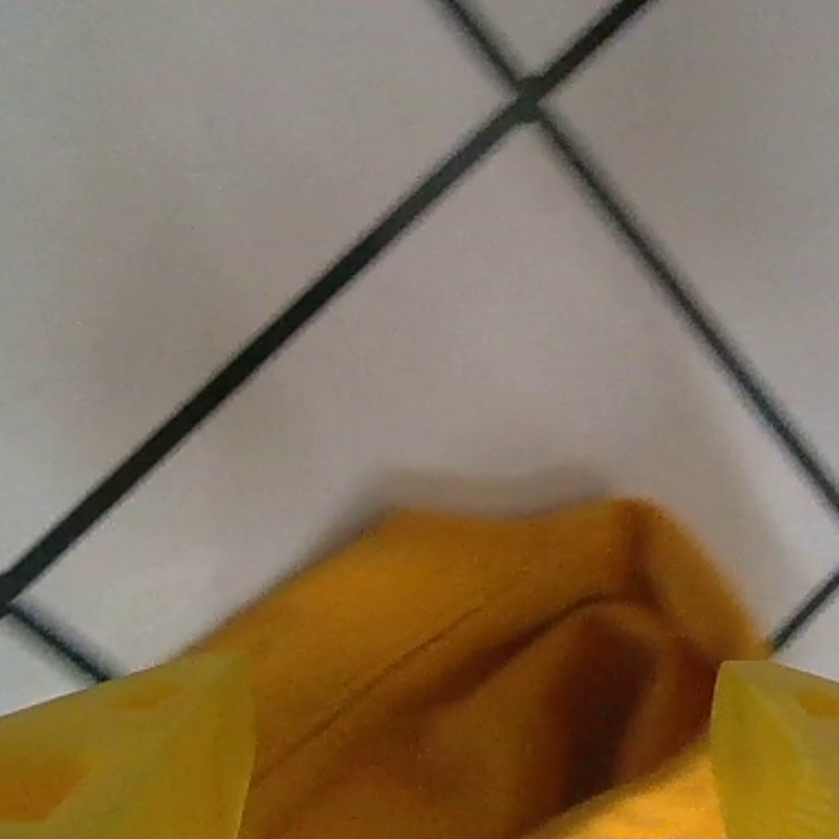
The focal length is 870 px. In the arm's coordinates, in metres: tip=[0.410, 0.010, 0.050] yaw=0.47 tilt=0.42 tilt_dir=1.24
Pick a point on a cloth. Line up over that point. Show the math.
Cloth: at (485, 692)
Spot straight below the gripper: (406, 581)
Error right in the picture ~ 0.011 m
Error up in the picture ~ -0.017 m
Picture right, in the arm's axes = (cos(yaw), sin(yaw)) = (cos(0.47), sin(0.47)) = (0.892, 0.453)
Picture up, in the arm's axes = (-sin(yaw), cos(yaw)) = (-0.453, 0.892)
Move = error right * picture right + error up * picture up = 0.011 * (0.892, 0.453) + (-0.017) * (-0.453, 0.892) = (0.018, -0.010) m
New position = tip + move = (0.410, 0.010) + (0.018, -0.010) = (0.428, 0.000) m
Length of the move = sqrt(0.018**2 + (-0.010)**2) = 0.021 m
Lined up before moving (within 0.02 m)? 0.021 >= 0.02, so no
